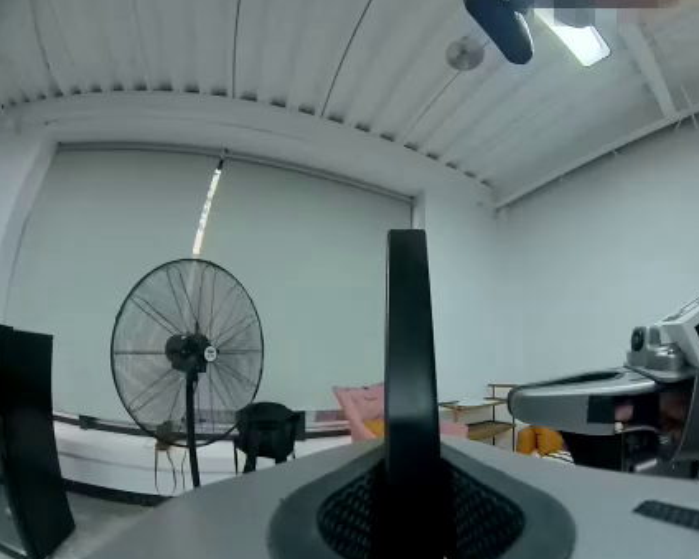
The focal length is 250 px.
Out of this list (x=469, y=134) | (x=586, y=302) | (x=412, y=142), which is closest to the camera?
(x=586, y=302)

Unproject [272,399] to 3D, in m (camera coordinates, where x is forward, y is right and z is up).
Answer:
(1.665, -0.573, -0.830)

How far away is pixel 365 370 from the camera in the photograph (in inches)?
74.33

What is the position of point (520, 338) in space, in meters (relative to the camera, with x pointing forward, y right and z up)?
(1.984, 1.637, -0.557)

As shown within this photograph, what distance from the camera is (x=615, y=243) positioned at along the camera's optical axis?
126.9cm

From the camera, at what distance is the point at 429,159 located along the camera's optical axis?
2.273 m

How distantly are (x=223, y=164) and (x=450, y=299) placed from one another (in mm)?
2244

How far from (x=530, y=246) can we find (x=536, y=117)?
47.80 inches

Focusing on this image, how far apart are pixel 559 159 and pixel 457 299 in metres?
1.715

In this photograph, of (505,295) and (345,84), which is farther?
(505,295)

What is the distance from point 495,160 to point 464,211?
61.8cm

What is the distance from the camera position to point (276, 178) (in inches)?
82.20

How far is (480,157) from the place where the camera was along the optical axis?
7.027ft

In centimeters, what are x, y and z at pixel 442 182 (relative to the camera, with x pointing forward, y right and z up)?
(227.1, 86.8, 98.0)

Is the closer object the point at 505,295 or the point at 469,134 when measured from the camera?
the point at 469,134

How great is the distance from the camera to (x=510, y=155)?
200.6cm

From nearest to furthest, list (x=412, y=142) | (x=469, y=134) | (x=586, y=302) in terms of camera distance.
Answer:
(x=586, y=302) → (x=469, y=134) → (x=412, y=142)

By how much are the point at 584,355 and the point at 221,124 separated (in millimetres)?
3391

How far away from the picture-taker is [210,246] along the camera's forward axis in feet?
5.977

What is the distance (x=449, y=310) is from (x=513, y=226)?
1.277 m

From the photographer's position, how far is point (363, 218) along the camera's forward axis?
87.44 inches

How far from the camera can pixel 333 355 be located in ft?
6.103

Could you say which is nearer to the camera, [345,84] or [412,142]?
[345,84]
